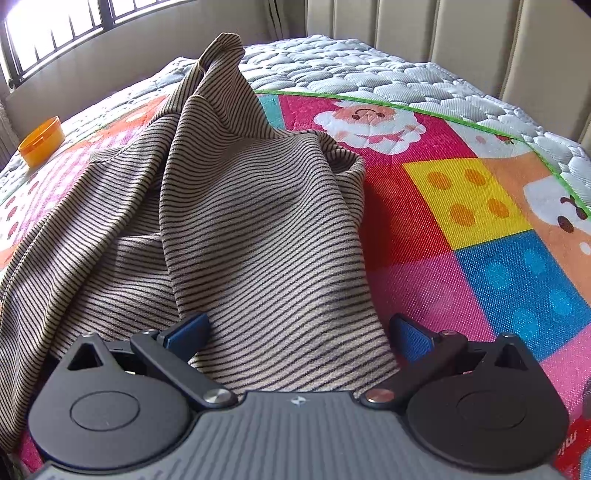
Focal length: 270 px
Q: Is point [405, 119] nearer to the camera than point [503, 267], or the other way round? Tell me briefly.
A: Should be point [503, 267].
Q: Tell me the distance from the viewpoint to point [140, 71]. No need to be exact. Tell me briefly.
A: Around 111cm.
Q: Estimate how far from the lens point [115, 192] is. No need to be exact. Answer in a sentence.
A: Point [115, 192] sits about 20cm away.
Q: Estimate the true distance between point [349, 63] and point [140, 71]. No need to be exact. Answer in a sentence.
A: It comes to 133cm.
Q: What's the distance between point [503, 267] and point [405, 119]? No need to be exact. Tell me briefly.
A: Estimated: 20cm.
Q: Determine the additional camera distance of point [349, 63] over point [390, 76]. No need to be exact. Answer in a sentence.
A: The gap is 7cm.
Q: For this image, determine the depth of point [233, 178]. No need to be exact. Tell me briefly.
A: 18cm or so.
